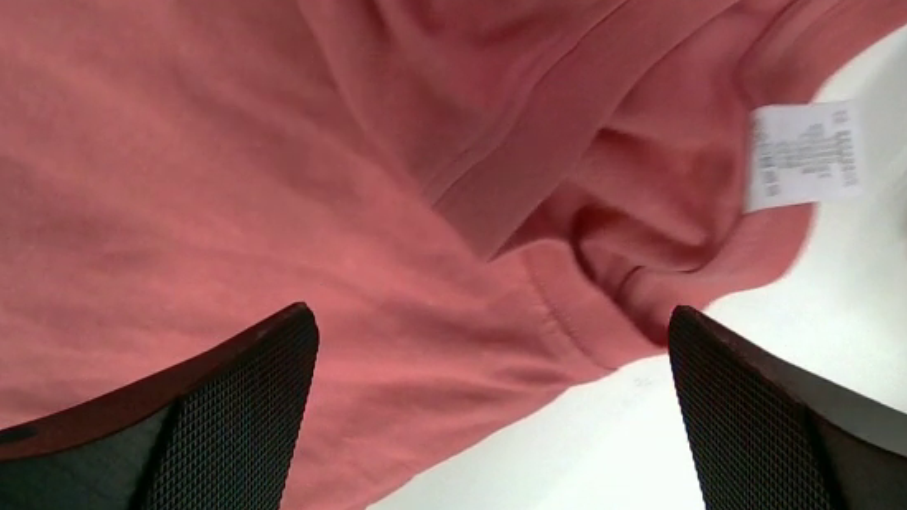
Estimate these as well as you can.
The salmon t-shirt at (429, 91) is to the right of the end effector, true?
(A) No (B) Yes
(A) No
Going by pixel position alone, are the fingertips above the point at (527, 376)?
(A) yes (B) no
(A) yes
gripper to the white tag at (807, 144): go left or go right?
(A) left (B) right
(B) right
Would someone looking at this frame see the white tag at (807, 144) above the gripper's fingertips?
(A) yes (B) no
(A) yes
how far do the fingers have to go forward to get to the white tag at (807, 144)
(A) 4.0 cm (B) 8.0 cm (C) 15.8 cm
(A) 4.0 cm
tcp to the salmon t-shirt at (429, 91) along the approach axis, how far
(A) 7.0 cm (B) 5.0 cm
(B) 5.0 cm
